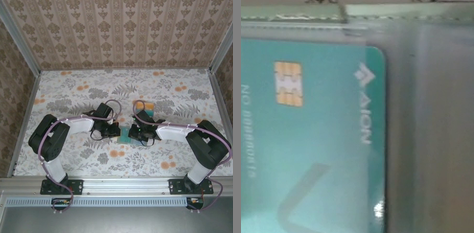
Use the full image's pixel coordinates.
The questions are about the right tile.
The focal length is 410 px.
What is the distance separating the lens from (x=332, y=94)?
0.323ft

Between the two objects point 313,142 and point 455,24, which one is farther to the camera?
point 313,142

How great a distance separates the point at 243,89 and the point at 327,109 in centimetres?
2.8

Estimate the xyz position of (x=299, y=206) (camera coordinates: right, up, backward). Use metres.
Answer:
(-0.016, -0.025, -0.113)

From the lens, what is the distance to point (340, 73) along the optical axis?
0.315ft

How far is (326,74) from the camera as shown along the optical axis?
0.10 m

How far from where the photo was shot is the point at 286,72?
10.4cm

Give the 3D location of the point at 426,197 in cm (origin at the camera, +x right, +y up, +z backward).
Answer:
(1.6, -1.9, -9.6)

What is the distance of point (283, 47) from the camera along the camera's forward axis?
0.337ft

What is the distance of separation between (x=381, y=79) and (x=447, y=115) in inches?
0.65

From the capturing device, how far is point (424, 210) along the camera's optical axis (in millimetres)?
97

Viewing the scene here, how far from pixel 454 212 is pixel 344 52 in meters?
0.04

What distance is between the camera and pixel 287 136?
0.356 ft

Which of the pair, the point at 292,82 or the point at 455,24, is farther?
the point at 292,82

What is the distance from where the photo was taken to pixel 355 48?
0.09m
